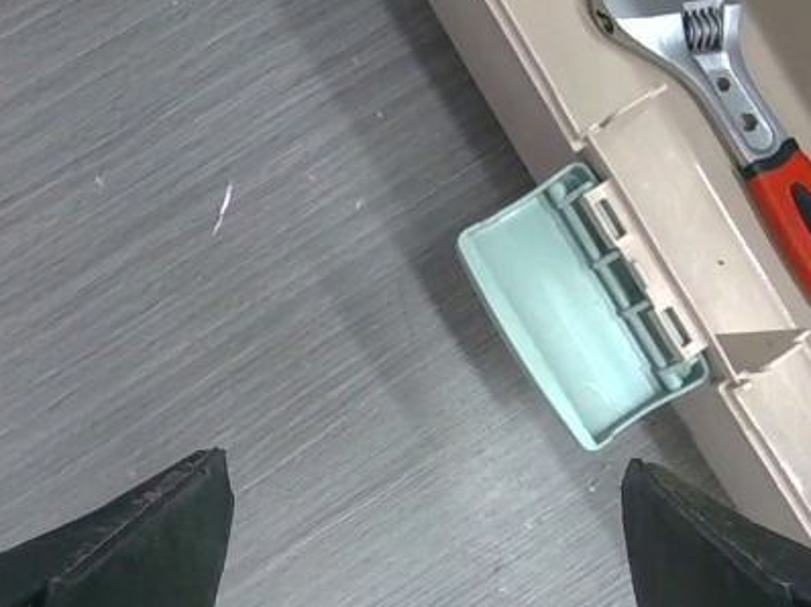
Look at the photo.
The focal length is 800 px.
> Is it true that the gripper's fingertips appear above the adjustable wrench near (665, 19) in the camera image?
no
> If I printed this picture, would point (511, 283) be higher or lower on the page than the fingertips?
higher
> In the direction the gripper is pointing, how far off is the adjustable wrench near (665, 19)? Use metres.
0.274
